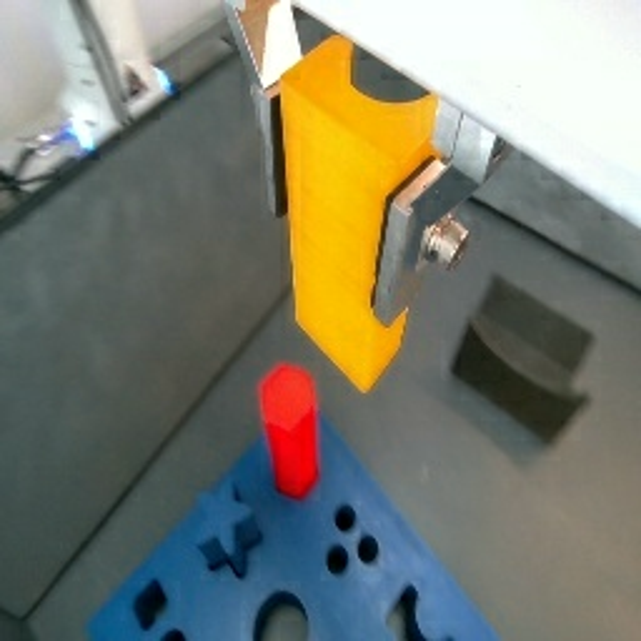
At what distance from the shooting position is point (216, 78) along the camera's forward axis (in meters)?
0.460

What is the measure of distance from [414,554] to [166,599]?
8.48 inches

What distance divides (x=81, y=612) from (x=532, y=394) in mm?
456

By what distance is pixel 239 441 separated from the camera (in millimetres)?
423

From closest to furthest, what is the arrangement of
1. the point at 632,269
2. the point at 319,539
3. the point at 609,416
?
the point at 319,539, the point at 609,416, the point at 632,269

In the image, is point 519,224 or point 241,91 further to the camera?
point 519,224

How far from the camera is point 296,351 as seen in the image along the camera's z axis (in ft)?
1.557

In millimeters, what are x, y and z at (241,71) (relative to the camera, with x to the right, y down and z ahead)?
(-88, -232, 478)

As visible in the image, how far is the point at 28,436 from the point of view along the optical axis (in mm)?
348

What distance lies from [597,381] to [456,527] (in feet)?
0.732

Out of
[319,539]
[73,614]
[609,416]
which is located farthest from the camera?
[609,416]

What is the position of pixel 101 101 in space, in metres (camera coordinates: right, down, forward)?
(-0.291, -0.229, 0.534)

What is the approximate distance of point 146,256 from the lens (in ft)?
1.345

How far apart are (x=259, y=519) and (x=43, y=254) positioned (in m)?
0.267

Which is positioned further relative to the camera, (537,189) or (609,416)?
(537,189)

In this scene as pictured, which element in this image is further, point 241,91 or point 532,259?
point 532,259

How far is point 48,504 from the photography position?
356 mm

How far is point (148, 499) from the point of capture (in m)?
0.396

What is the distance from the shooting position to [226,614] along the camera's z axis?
0.996 feet

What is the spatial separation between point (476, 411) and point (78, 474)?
1.351 ft

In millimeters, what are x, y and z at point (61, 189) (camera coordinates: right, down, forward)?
(-238, -95, 368)

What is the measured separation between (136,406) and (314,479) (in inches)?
7.67

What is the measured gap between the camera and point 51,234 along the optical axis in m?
0.360
